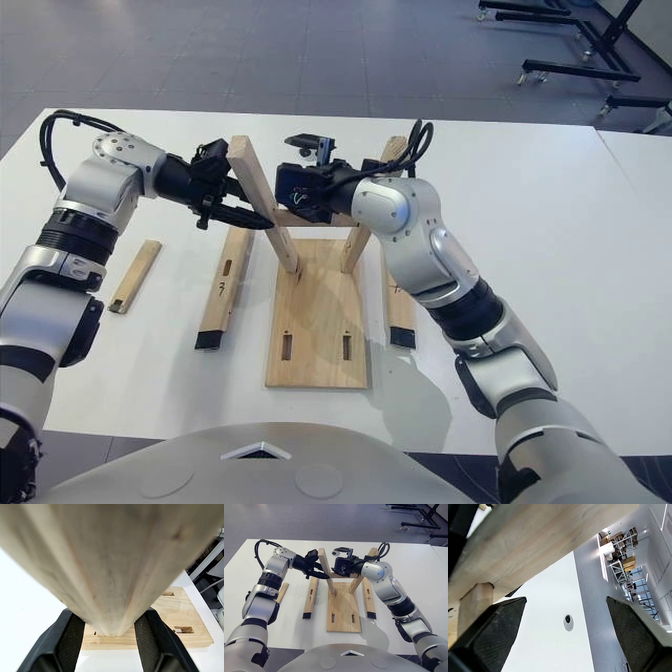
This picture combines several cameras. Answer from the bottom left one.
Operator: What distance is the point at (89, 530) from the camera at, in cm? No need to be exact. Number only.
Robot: 5
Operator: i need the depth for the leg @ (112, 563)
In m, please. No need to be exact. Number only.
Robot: 0.06
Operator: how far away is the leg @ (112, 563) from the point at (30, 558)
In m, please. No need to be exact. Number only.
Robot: 0.05
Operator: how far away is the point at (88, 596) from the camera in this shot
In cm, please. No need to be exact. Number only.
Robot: 7
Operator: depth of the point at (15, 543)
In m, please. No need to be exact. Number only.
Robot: 0.06
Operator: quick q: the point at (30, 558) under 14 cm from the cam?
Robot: Yes.
